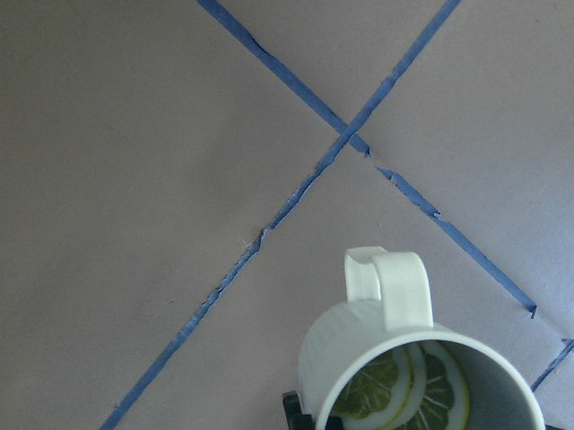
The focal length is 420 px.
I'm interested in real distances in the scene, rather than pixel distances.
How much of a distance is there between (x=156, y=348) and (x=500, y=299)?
0.351 metres

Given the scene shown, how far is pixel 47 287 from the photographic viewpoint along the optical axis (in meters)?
0.325

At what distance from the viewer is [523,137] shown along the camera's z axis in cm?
39.4

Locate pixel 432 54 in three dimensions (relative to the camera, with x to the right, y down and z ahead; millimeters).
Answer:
(122, -137, 350)

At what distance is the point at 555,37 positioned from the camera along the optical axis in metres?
0.374

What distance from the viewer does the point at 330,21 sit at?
323 millimetres

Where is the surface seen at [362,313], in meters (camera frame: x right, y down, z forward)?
(0.032, 0.041, 0.177)

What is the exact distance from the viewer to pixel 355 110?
1.139 ft

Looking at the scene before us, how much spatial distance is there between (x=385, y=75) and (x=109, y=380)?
0.349 meters

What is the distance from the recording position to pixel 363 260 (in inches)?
7.23

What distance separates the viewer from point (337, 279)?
0.387 metres

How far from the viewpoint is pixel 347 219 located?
1.225 feet

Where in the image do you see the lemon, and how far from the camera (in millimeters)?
(404, 390), 189 millimeters

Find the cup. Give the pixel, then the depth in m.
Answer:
(359,349), 0.151 m

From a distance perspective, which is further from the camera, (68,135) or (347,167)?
(347,167)

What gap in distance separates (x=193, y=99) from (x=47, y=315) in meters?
0.206

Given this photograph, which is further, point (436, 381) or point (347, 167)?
point (347, 167)

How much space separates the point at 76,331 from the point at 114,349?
1.34 inches

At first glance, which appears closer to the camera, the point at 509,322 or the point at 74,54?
the point at 74,54
